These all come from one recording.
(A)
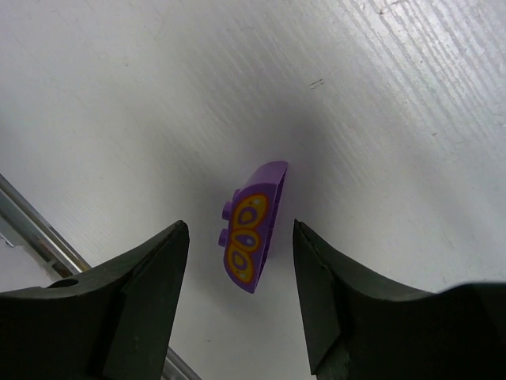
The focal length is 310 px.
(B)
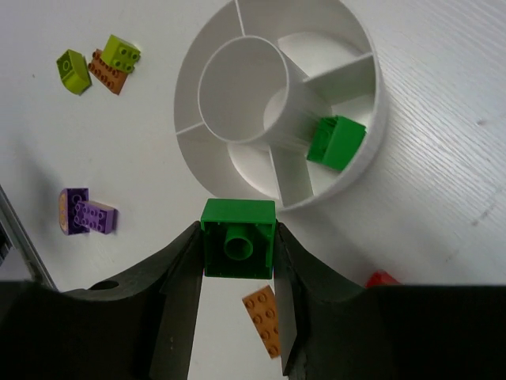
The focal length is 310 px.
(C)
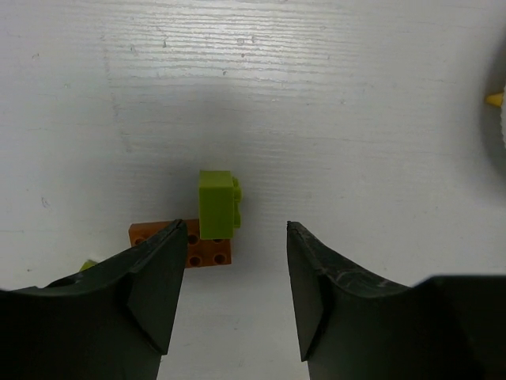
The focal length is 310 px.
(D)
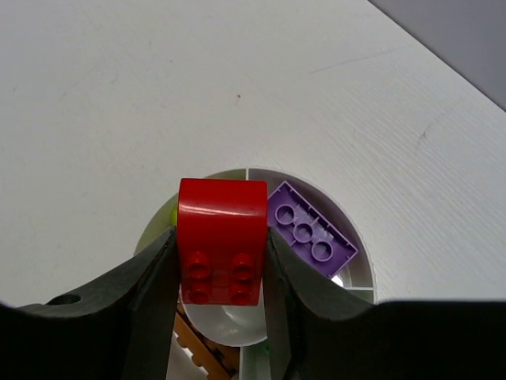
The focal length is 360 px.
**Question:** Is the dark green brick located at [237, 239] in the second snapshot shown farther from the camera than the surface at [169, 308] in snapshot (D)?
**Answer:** yes

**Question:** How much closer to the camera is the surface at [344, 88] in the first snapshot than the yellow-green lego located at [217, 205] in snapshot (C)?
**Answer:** 1.3 inches

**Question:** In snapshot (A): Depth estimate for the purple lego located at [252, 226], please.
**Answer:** 5.6 inches

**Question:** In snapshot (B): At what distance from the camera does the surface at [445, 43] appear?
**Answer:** 9.2 inches

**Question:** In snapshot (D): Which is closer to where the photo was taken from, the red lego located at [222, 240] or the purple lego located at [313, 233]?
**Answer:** the red lego

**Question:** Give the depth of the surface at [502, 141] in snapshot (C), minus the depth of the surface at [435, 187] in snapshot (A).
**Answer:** 2.6 inches

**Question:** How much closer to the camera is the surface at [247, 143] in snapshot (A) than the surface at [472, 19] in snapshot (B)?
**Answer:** 2.5 inches

